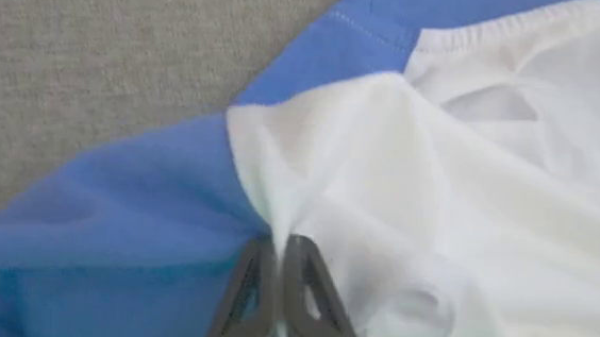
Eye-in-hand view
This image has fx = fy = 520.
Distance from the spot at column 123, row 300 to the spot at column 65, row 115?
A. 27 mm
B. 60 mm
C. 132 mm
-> B.
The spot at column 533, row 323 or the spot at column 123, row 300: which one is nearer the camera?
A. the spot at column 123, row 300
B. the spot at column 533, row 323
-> A.
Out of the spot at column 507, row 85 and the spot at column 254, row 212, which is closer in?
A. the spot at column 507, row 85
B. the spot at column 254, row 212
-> B.
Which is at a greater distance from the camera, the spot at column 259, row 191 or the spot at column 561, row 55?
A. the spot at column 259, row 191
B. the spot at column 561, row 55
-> B.
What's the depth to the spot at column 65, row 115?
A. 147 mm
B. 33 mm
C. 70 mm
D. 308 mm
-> A.
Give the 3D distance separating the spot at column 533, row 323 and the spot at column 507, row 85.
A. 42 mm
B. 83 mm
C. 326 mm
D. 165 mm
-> B.
